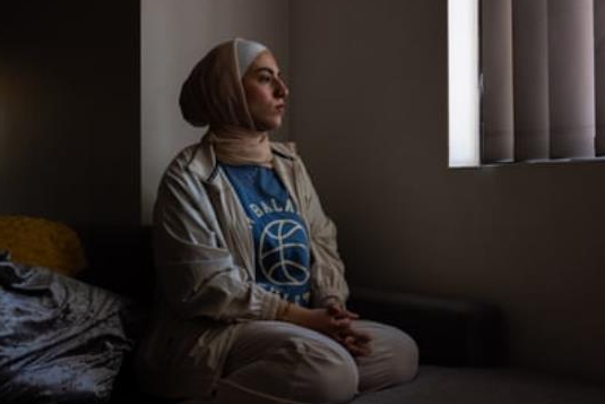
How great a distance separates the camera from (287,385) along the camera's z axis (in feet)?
4.13

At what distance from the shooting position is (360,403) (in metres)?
1.29

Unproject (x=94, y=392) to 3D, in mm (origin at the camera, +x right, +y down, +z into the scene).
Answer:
(-402, 367, 1263)

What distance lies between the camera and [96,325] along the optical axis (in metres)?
1.41

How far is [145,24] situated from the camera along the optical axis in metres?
1.91

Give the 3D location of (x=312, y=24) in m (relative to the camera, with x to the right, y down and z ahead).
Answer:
(0.03, -0.61, 2.26)

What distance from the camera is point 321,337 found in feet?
4.40

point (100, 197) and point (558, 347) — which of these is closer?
point (558, 347)

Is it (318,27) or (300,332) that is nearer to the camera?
(300,332)

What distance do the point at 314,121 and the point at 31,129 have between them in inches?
39.3

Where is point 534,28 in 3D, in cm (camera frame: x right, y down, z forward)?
(60, -45, 171)

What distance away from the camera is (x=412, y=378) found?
1.49m

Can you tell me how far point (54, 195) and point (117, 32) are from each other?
593mm

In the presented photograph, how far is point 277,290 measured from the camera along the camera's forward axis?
5.11ft

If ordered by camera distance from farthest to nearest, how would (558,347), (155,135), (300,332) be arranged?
(155,135)
(558,347)
(300,332)

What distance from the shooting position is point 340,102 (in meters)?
2.16

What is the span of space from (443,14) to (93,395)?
1342 millimetres

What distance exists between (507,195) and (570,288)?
0.91 ft

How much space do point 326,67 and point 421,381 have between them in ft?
3.78

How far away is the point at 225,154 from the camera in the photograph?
164 cm

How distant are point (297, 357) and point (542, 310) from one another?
0.72 m

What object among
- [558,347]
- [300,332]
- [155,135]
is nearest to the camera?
[300,332]
